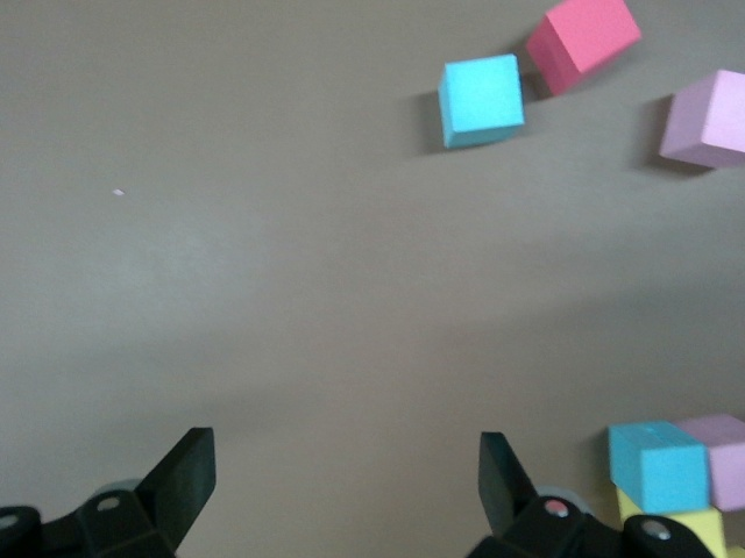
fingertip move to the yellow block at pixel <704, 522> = 12 inches to the right, 7 inches down, 9 inches forward
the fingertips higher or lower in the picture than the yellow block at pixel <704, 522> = higher
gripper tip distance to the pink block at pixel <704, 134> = 16 inches
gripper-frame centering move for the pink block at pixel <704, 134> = 12 inches to the right, 7 inches up
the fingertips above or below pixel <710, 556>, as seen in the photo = above
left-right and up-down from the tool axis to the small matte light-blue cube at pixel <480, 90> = 4 inches to the right, 8 inches up
